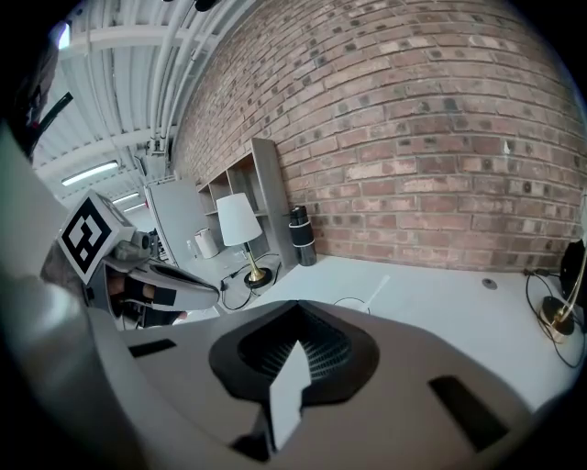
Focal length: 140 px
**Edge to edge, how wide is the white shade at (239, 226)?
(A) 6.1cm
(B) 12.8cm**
B

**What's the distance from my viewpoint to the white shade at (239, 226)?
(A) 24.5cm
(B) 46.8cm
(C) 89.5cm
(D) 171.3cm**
B

